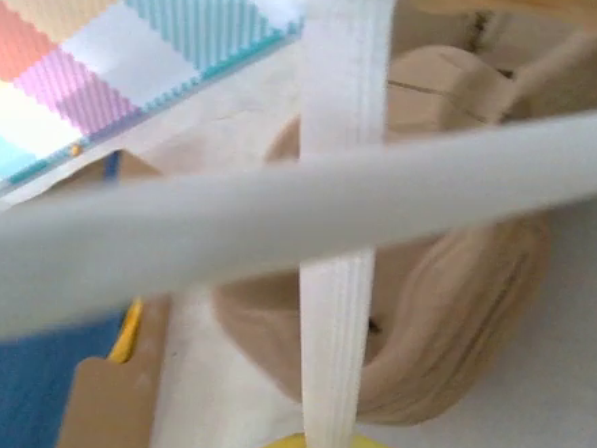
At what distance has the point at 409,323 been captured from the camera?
0.481ft

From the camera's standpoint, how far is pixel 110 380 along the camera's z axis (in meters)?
0.296

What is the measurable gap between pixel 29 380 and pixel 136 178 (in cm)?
15.2

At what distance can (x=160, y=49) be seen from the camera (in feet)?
1.559

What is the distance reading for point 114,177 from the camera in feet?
1.161

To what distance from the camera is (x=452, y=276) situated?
0.144 meters

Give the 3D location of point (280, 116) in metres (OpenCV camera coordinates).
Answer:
(-0.012, -0.073, 0.371)

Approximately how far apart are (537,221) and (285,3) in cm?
32.1

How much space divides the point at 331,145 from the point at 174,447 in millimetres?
282

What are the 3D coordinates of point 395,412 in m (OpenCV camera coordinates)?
(0.029, 0.057, 0.157)

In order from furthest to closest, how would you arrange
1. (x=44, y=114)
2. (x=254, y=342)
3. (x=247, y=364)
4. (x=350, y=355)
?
(x=44, y=114)
(x=247, y=364)
(x=254, y=342)
(x=350, y=355)

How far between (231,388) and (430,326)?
17.3 centimetres

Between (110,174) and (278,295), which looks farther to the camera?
(110,174)

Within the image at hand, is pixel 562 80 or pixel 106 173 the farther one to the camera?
pixel 106 173

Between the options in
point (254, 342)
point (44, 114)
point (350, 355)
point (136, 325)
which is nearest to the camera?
point (350, 355)

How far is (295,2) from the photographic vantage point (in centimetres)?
42.0

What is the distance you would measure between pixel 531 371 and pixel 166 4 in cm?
38.1

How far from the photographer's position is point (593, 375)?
0.604ft

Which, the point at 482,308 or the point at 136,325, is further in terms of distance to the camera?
the point at 136,325

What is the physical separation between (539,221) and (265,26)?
0.335 m

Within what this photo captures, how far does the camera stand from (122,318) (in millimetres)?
317

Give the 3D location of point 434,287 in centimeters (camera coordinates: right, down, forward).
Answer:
(3.8, 1.8, 14.6)

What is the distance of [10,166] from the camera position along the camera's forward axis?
0.659 metres
